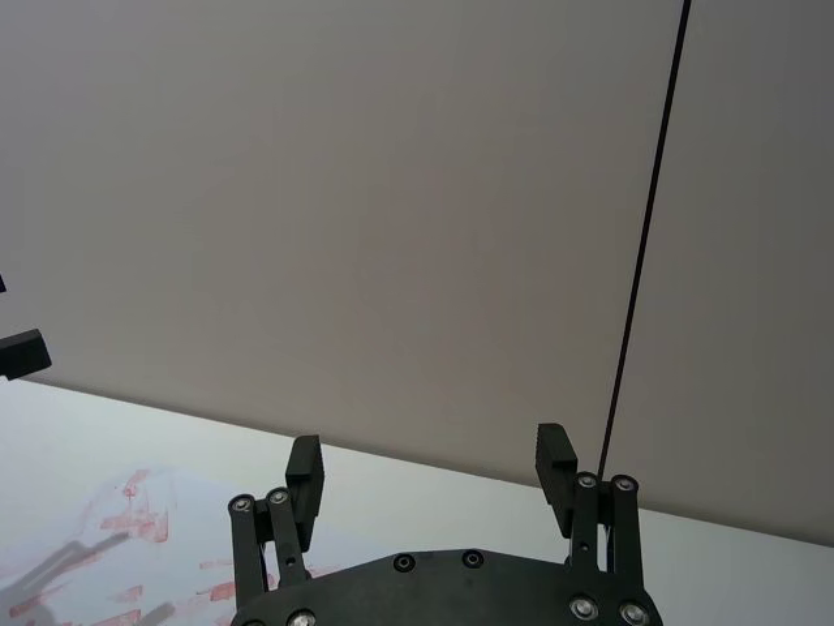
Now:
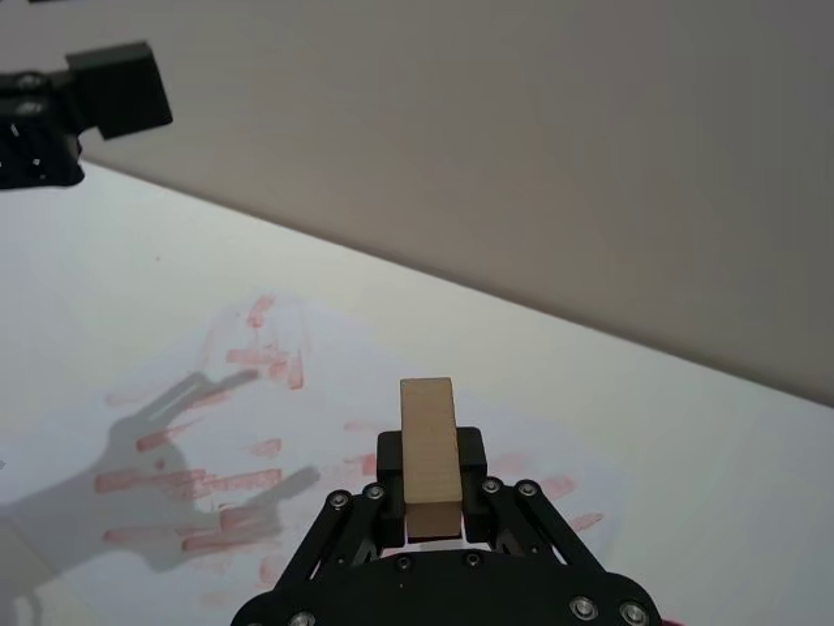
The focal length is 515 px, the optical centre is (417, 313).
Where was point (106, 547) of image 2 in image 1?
out of view
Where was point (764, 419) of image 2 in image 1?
[523, 512]
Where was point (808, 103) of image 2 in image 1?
[484, 300]
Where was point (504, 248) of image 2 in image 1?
[336, 408]
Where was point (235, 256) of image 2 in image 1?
[117, 439]
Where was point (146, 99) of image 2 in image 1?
[39, 355]
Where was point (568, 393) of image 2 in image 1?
[382, 514]
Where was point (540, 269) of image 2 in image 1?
[363, 421]
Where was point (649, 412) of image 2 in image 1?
[441, 520]
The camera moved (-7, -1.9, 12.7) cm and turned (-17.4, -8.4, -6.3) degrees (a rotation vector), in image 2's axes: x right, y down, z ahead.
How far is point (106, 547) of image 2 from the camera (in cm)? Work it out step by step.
Match in image 1: out of view, so can't triangulate
Depth by eye ≈ 24.6 cm
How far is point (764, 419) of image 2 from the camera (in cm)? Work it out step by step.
Match in image 1: (523, 512)
Lens distortion: small
Without the rotation = (523, 512) rotated by (17.4, 8.4, 6.3) degrees = (581, 365)
Shift in x = 581 − 764 = -183 px
Pixels from centre = 581 − 417 = 164 px
Depth = (focal length × move right − pixels from centre × move ahead) ÷ shift = (515 × (-7) − 164 × 12.7) ÷ (-183) = (-3605 − 2082.8) ÷ (-183) = -5687.8 ÷ (-183) = 31.1 cm
